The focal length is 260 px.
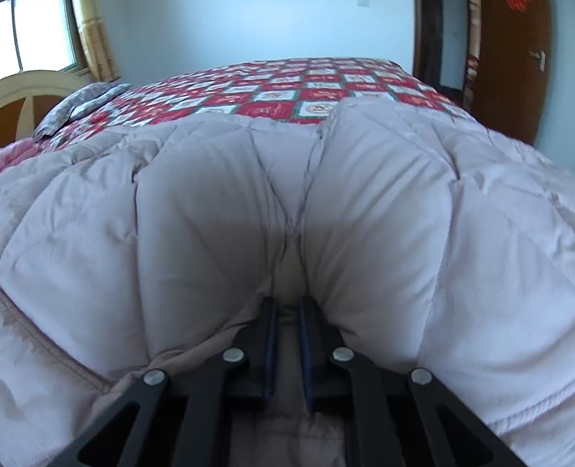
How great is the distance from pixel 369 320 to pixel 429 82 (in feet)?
13.113

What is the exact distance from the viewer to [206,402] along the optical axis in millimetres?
52

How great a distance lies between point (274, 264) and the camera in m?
0.119

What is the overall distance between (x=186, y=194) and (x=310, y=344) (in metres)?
0.084

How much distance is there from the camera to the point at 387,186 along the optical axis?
0.315 ft

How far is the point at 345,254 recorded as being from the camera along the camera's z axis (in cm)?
9.9

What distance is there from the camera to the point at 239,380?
0.209ft

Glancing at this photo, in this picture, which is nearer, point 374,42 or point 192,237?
point 192,237

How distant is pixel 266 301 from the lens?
0.105 meters

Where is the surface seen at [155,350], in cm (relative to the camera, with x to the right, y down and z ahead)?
(-5.4, 4.8, 8.7)

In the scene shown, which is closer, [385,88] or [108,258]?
[108,258]

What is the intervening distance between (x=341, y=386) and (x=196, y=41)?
2.364 meters

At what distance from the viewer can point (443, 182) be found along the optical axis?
0.088 metres

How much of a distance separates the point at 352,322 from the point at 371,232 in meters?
0.035

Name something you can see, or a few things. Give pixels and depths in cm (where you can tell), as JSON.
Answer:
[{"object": "yellow curtain", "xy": [95, 31]}, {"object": "grey striped pillow", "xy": [78, 103]}, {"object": "puffy coat", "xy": [375, 216], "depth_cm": 9.4}, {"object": "brown door", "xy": [513, 48]}, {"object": "round wooden headboard", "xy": [2, 103]}, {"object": "bed", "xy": [291, 86], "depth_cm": 49.8}]

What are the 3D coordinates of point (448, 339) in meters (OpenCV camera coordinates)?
(0.054, 0.035, 0.068)

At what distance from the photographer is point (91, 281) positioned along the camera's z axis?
94 millimetres
